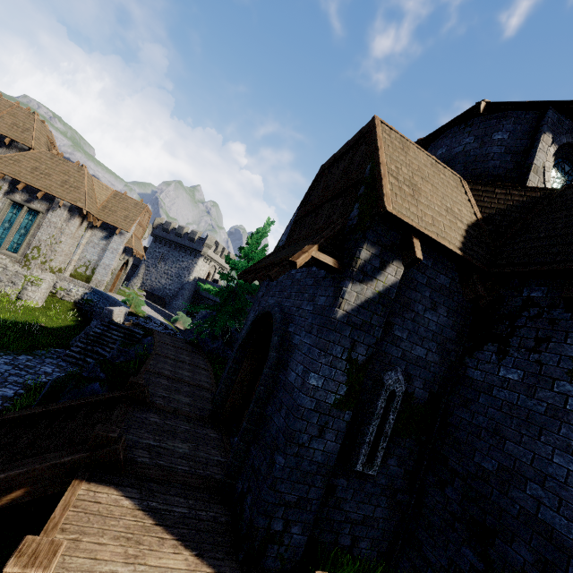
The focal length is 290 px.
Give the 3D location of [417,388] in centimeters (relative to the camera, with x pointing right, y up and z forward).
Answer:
(252, -195, 551)

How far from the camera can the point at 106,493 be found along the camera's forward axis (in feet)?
14.9

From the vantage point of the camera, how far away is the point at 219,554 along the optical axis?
4.29 metres

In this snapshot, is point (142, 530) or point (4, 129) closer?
point (142, 530)

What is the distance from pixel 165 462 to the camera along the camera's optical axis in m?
5.89

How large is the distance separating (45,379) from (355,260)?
13267mm

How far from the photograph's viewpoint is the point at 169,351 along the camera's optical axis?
14945mm

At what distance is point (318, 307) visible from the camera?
539 centimetres

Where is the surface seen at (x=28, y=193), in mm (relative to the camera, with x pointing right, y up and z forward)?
(-18637, 6686, 20672)

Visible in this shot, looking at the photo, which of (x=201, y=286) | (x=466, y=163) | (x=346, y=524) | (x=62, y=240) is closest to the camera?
(x=346, y=524)

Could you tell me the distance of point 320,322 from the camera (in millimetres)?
5070

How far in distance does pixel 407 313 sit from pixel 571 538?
343 centimetres

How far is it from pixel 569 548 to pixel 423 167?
6852 mm

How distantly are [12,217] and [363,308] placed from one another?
26.6 m

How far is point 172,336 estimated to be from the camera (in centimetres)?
1911

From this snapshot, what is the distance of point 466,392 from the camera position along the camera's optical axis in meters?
5.38

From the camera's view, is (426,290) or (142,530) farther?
(426,290)

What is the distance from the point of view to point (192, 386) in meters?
11.1

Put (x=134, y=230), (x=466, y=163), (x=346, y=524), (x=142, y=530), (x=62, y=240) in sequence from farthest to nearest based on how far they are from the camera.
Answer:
1. (x=134, y=230)
2. (x=62, y=240)
3. (x=466, y=163)
4. (x=346, y=524)
5. (x=142, y=530)

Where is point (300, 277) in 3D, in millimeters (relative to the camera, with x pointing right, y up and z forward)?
(348, 236, 7191)

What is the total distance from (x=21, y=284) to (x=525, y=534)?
27.5 m

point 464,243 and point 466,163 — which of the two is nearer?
point 464,243

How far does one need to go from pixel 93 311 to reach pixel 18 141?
48.7 feet
